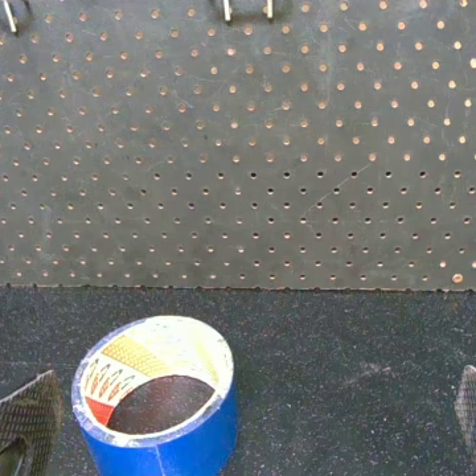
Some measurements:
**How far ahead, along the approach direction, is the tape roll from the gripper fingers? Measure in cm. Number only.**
12.7

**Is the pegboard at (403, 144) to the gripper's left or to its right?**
right

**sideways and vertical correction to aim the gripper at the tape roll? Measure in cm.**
7.2 to the left; 15.2 down

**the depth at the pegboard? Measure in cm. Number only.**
31.7

